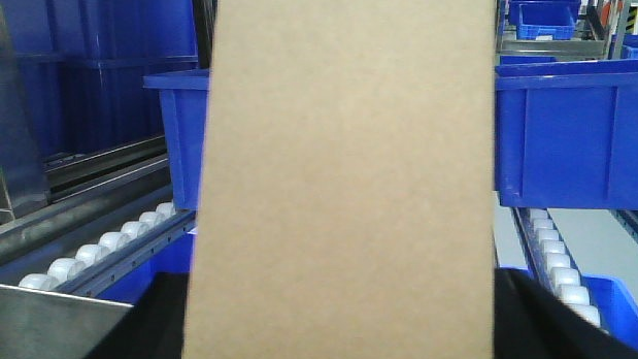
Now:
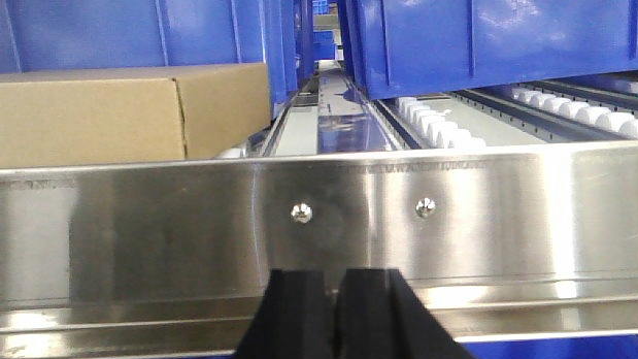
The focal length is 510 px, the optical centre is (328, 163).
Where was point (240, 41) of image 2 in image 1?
hidden
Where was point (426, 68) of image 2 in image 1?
[561, 188]
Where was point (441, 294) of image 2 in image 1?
out of view
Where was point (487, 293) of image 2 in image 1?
out of view
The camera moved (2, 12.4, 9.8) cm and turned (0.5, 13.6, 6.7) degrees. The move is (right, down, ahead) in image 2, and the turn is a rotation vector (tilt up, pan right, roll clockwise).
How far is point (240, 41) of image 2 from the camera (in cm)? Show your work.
Match in image 1: hidden, so can't triangulate
Estimated depth ≈ 45.6 cm
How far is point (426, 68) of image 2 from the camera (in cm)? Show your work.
Match in image 1: (561, 188)
Lens distortion: small
Without the rotation = (561, 188) rotated by (-0.5, -13.6, -6.7) degrees = (428, 172)
Shift in y = 172 - 68 = 104 px
Pixels from centre = 172 - 163 = 9 px
Depth = (focal length * move down - pixels from centre * move ahead) / shift = (510 * 12.4 - 9 * 9.8) / 104 = (6324 - 88.2) / 104 = 6235.8 / 104 = 60.0 cm
